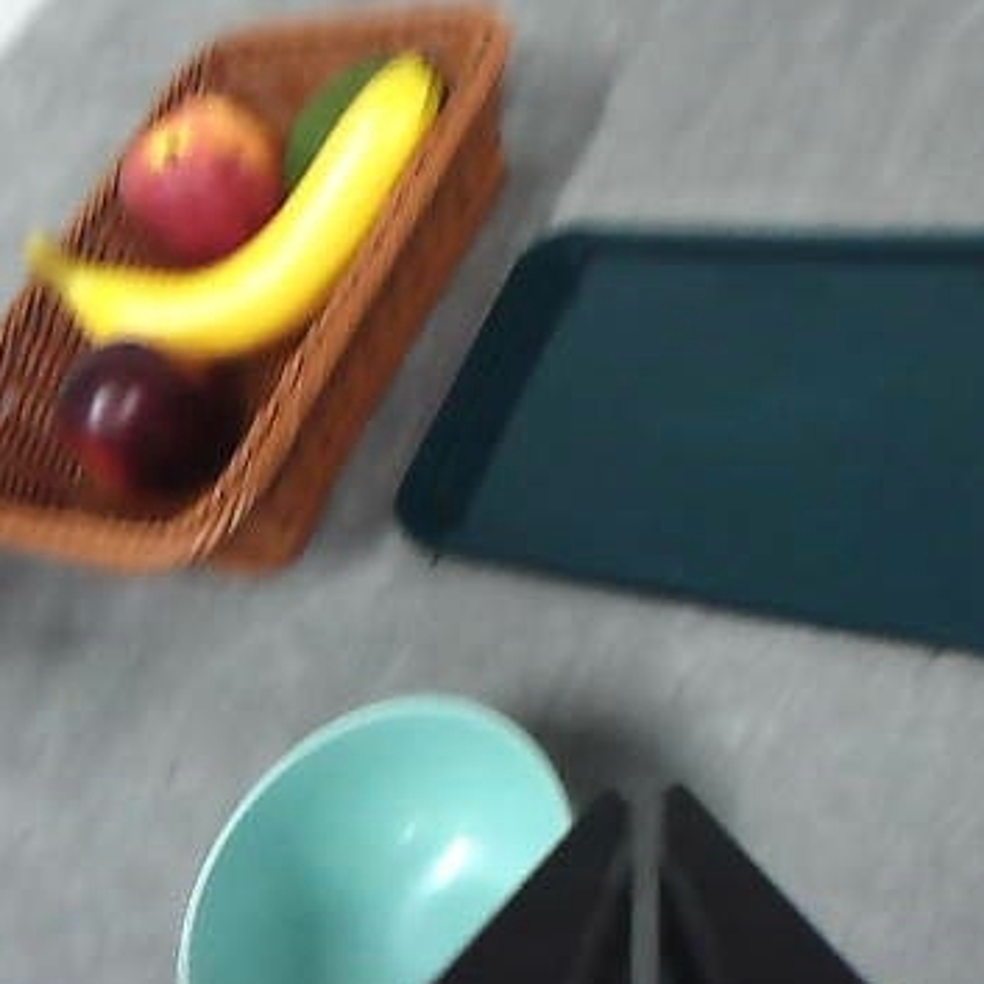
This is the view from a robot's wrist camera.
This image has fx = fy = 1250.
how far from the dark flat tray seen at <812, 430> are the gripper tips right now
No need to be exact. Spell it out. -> thirty-two centimetres
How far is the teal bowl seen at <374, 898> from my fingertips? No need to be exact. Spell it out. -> twenty-nine centimetres
